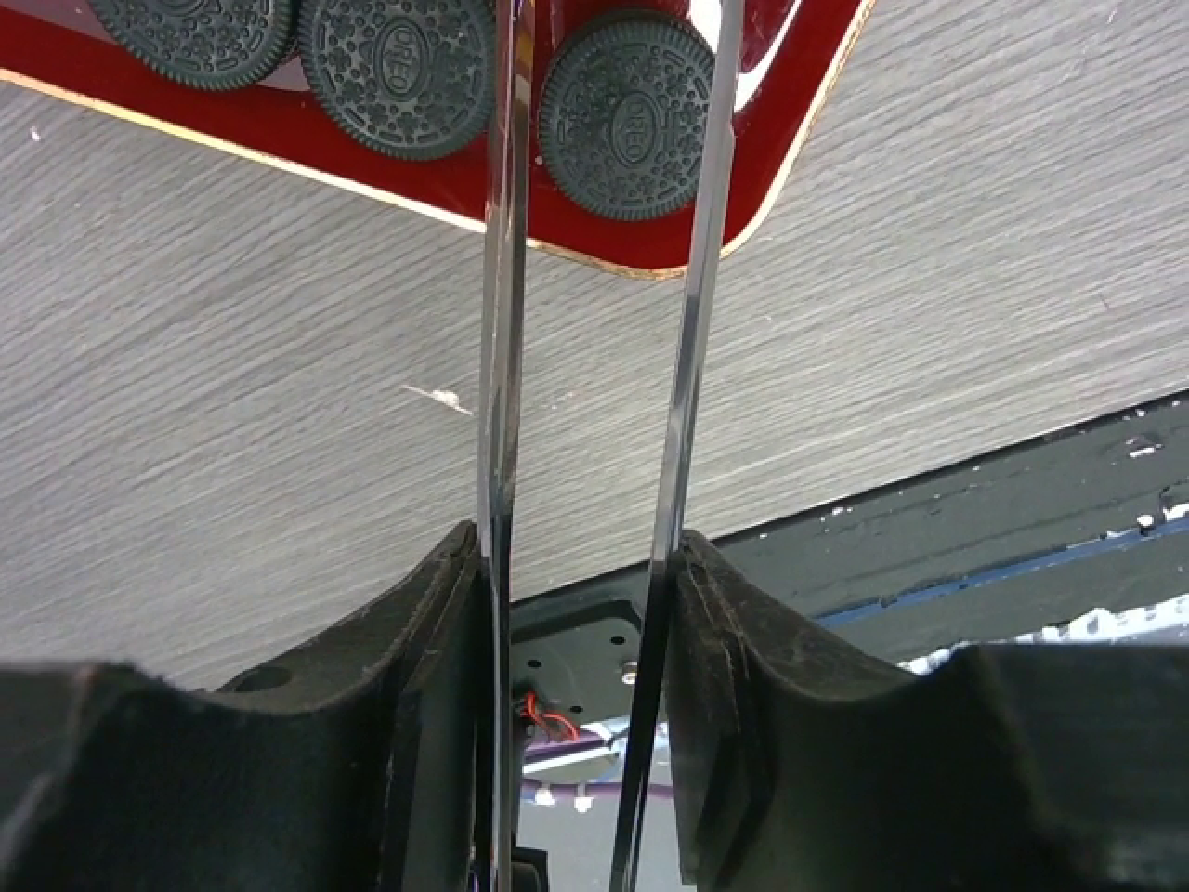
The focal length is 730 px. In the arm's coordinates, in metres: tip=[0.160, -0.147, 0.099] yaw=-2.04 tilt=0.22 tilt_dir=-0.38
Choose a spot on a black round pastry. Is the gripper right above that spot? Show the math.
Black round pastry: at (402, 69)
Going straight down, the gripper lands at: (587, 328)
Offset right in the picture ≈ -0.042 m
Offset up in the picture ≈ 0.074 m
Picture right, in the arm's axes = (cos(yaw), sin(yaw)) = (cos(-2.04), sin(-2.04)) = (-0.452, -0.892)
Picture up, in the arm's axes = (-sin(yaw), cos(yaw)) = (0.892, -0.452)
Move = offset right × picture right + offset up × picture up = -0.042 × (-0.452, -0.892) + 0.074 × (0.892, -0.452) = (0.085, 0.004) m
New position = tip + move = (0.160, -0.147) + (0.085, 0.004) = (0.245, -0.143) m
Distance to move = √(0.085² + 0.004²) = 0.085 m
Lined up (within 0.02 m)? 0.085 ≥ 0.02, so no
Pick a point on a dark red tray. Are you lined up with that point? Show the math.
Dark red tray: at (56, 51)
Going straight down, the gripper lands at: (587, 328)
Offset right in the picture ≈ -0.119 m
Offset up in the picture ≈ 0.076 m
Picture right, in the arm's axes = (cos(yaw), sin(yaw)) = (cos(-2.04), sin(-2.04)) = (-0.452, -0.892)
Picture up, in the arm's axes = (-sin(yaw), cos(yaw)) = (0.892, -0.452)
Move = offset right × picture right + offset up × picture up = -0.119 × (-0.452, -0.892) + 0.076 × (0.892, -0.452) = (0.122, 0.072) m
New position = tip + move = (0.160, -0.147) + (0.122, 0.072) = (0.282, -0.075) m
Distance to move = √(0.122² + 0.072²) = 0.142 m
Lined up (within 0.02 m)? 0.142 ≥ 0.02, so no
